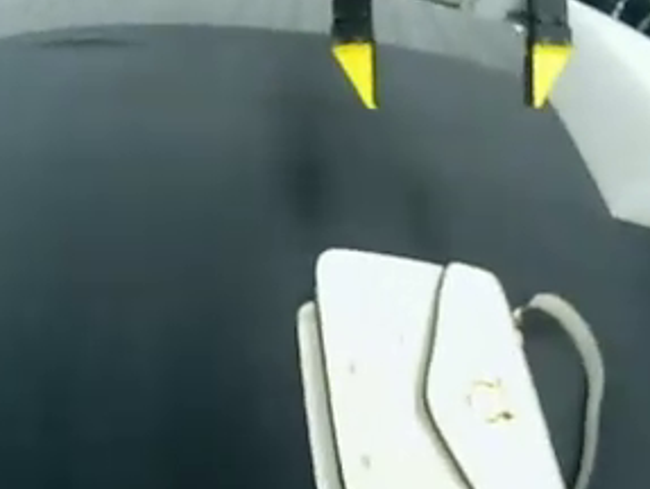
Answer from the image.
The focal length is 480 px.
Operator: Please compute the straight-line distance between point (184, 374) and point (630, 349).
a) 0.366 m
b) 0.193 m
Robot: a) 0.366 m
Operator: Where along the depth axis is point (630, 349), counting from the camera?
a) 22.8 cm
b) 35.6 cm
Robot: b) 35.6 cm
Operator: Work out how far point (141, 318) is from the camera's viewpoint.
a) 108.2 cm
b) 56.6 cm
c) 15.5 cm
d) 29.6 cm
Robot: d) 29.6 cm
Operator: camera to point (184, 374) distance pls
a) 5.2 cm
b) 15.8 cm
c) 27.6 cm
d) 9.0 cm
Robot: c) 27.6 cm
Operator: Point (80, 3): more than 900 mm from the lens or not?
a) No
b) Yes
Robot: a) No
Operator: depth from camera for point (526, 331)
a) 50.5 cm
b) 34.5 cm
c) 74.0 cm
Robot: b) 34.5 cm
